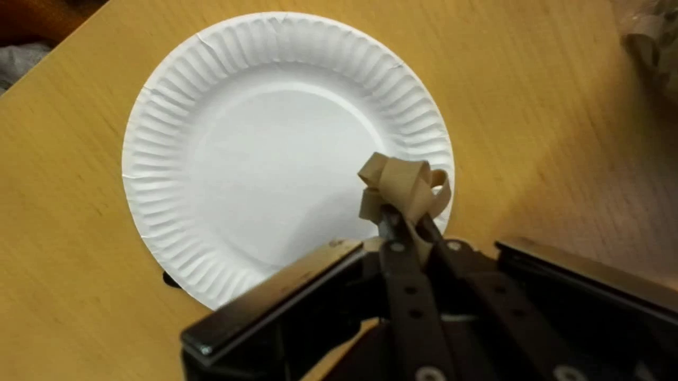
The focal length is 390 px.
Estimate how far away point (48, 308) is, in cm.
32.1
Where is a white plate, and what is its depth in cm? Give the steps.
Pixel: (281, 96)
Opposite edges: (129, 206), (414, 74)
Apparent size = √((414 - 129)² + (206 - 74)²) = 314 px
True size ≈ 21.1 cm
Depth = focal length × true size / apparent size = 390 × 21.1 / 314 = 26.2 cm
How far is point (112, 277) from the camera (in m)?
0.31
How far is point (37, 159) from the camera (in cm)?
27.7
